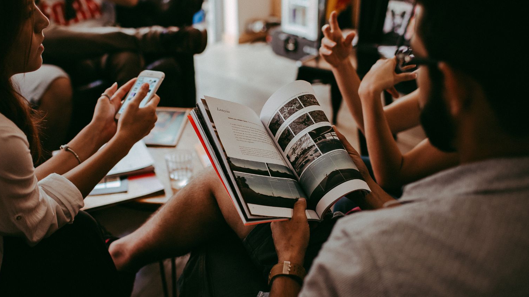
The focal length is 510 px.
As the crow flies, the spot at pixel (x=467, y=61) to the white smartphone seen at (x=140, y=81) is 73.9 cm.
distance from the spot at pixel (x=511, y=128) to the book page with text seen at (x=254, y=160) is roughly 36.9 cm
From the open book seen at (x=276, y=154) to the glass of water on table seen at (x=179, y=167) it is 31.5 cm.
The camera is separated from the book page with text by 79.1 cm.
Between the white smartphone seen at (x=140, y=81) and the open book seen at (x=276, y=154), the one that comes first in depth is the open book.
The estimated distance from the spot at pixel (x=223, y=106) to the spot at pixel (x=527, y=13) is 47.5 cm.
Along the camera's viewing axis, the glass of water on table is 109.7 cm out.
